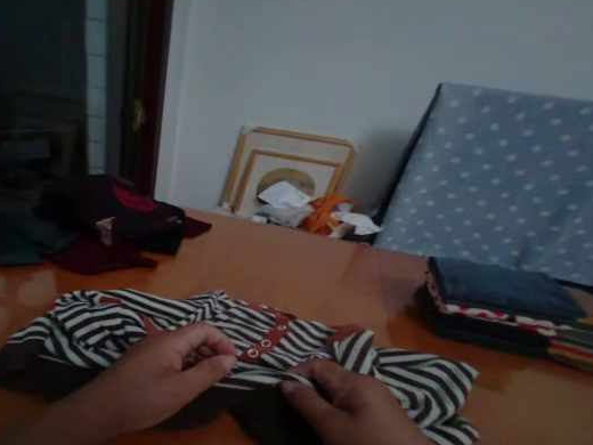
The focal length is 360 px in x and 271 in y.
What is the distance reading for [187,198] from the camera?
67.46 inches

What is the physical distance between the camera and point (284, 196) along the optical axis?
1.532 meters

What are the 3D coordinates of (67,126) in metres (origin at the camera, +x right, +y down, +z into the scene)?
(-1.220, -0.689, 1.819)

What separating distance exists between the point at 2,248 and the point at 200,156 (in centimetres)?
120.2

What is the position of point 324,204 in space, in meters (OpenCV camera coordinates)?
(0.103, -0.093, 1.504)

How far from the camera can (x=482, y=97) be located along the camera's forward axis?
1.254 meters

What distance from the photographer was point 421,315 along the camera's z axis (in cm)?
63.5

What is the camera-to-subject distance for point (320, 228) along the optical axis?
1372 mm

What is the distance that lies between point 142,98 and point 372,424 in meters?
1.433

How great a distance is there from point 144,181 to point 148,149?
0.174 m

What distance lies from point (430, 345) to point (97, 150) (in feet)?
4.916

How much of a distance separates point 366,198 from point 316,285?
3.115ft

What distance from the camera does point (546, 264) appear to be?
1.475m

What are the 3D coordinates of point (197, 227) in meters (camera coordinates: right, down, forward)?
(-0.224, 0.013, 0.800)

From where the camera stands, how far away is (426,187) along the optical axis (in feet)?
4.528

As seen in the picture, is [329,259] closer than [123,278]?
No

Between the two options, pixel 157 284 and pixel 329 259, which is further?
pixel 329 259

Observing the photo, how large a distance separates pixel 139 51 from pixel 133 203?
96.0cm

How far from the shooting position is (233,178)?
1646 millimetres

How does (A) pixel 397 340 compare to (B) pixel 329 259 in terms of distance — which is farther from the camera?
(B) pixel 329 259

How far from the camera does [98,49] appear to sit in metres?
1.239
